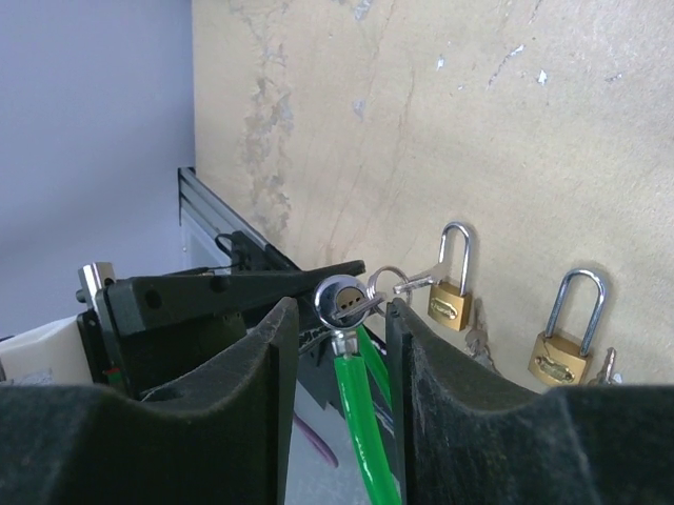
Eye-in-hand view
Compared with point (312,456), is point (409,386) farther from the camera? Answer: No.
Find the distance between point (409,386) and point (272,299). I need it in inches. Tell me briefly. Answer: Somewhere around 5.3 in.
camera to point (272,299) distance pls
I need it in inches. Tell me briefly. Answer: 8.4 in.
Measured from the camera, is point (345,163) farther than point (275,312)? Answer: Yes.
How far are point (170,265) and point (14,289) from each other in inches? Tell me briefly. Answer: Approximately 8.5 in.
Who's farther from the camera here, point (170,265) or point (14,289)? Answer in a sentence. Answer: That would be point (170,265).
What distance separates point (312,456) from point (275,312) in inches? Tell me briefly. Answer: Close to 18.3 in.
